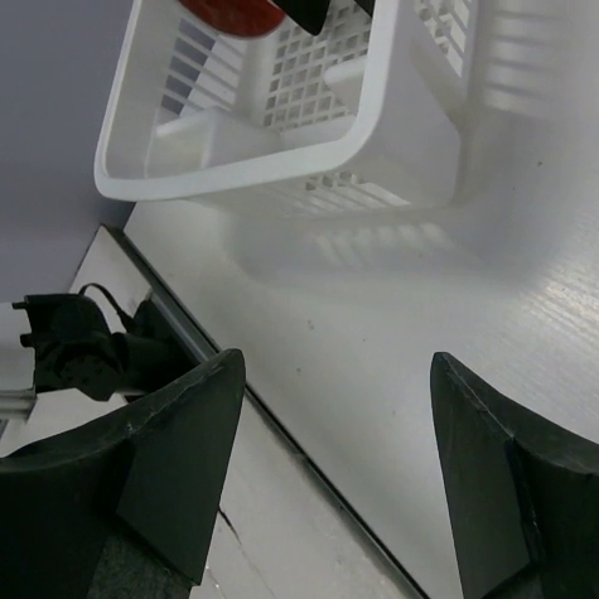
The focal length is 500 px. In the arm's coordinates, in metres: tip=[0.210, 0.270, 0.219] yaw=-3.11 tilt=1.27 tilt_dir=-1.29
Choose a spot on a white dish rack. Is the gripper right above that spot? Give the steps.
White dish rack: pixel (290, 122)
Going straight down, the gripper lands at: (550, 411)
Gap right in the image ≈ -0.212 m
Gap up in the image ≈ 0.290 m
Image right, in the arm's axes = (cos(yaw), sin(yaw)) = (cos(-3.11), sin(-3.11)) = (-1.000, -0.032)
Image up, in the arm's axes = (-sin(yaw), cos(yaw)) = (0.032, -1.000)
Move = gap right * image right + gap up * image up = -0.212 * (-1.000, -0.032) + 0.290 * (0.032, -1.000) = (0.221, -0.283) m
New position = tip + move = (0.210, 0.270) + (0.221, -0.283) = (0.431, -0.013) m
Length of the move = sqrt(0.221^2 + (-0.283)^2) = 0.359 m
Lined up (within 0.02 m)? 0.359 >= 0.02, so no
